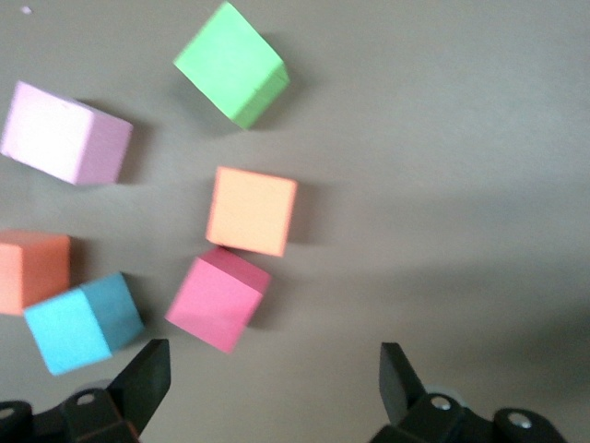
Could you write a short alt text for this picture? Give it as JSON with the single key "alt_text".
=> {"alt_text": "Colorful blocks scattered on a plain gray surface, with two black gripper fingers at the bottom edge"}
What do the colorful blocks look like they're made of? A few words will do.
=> Possibly foam
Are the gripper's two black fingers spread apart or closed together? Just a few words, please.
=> Spread apart
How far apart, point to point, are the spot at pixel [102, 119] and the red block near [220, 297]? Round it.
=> Close to 7 in.
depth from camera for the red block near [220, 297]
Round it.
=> It's 11 in away.
